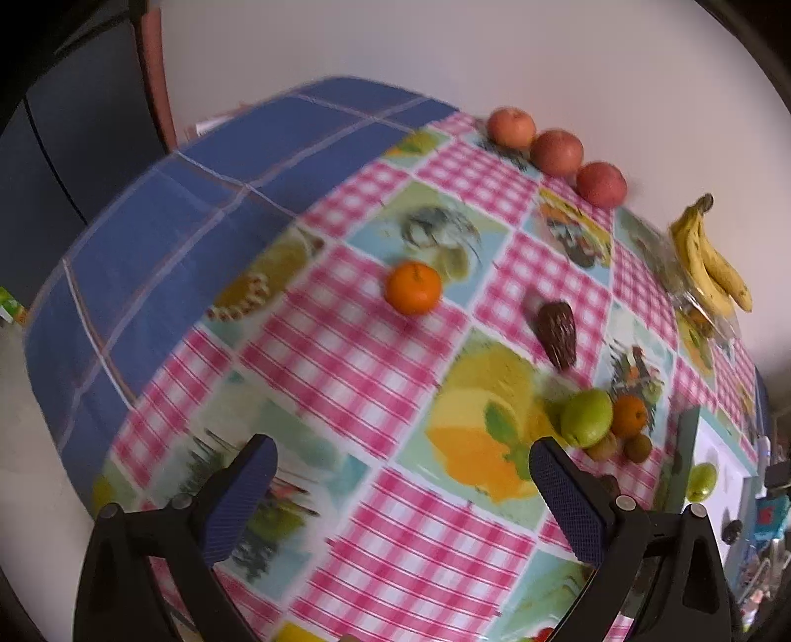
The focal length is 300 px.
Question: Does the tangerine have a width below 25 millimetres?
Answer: nope

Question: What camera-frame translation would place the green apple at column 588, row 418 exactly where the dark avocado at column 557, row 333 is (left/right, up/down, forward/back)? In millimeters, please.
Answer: left by 9; up by 59; forward by 34

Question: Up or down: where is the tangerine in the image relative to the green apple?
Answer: up

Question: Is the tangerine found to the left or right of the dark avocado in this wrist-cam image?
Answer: left

